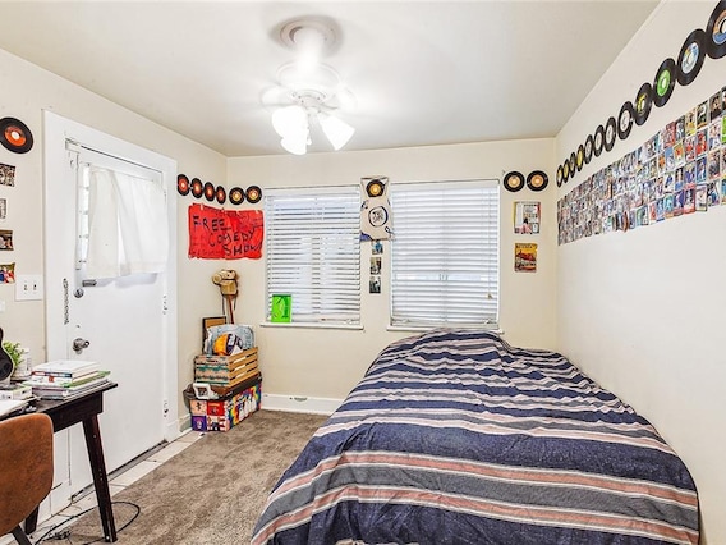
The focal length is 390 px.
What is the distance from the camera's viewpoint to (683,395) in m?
1.41

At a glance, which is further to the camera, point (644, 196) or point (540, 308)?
point (540, 308)

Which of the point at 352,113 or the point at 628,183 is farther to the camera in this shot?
the point at 352,113

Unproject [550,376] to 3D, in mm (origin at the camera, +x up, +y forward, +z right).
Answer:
(-648, 2396, 1168)

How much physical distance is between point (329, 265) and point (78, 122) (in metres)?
2.16

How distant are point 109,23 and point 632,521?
116 inches

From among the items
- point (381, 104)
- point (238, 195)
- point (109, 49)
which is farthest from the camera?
point (238, 195)

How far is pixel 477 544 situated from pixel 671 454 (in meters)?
0.80

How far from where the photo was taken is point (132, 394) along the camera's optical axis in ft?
9.57

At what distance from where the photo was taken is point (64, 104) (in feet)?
7.93

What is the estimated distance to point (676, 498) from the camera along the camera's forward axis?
133 centimetres

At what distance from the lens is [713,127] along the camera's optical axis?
1253mm

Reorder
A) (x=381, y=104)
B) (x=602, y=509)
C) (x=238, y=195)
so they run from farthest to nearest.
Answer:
1. (x=238, y=195)
2. (x=381, y=104)
3. (x=602, y=509)

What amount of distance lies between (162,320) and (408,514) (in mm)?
2514

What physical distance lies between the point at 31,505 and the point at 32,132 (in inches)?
74.8

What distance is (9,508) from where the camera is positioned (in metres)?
1.41

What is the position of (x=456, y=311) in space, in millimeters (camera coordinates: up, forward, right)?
(-361, 3600, 875)

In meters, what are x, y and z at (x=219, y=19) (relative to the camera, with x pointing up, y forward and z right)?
(1.12, 1.78, -0.64)

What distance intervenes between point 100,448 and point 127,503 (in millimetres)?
520

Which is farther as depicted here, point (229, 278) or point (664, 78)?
point (229, 278)

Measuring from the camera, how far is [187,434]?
335 centimetres

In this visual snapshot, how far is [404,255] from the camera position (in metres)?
3.71

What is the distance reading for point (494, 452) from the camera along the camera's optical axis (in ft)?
5.03
